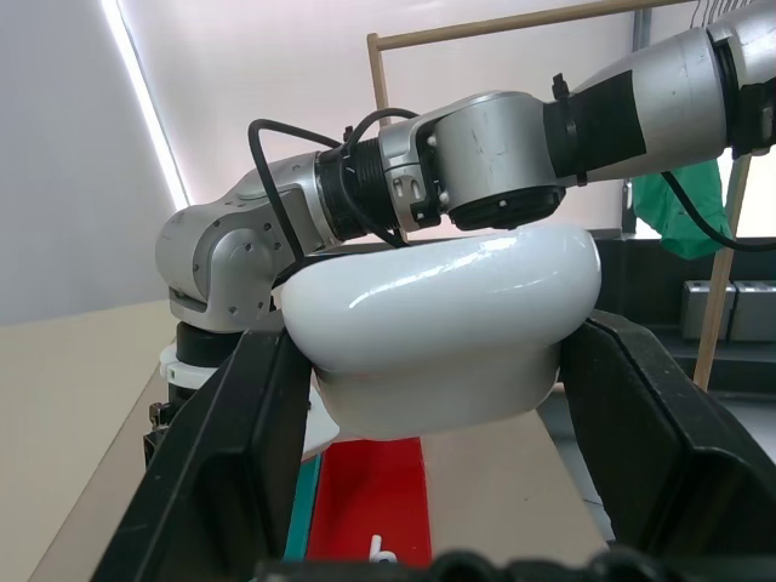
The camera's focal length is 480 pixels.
the case at column 441, row 327 measured width:
47 mm.
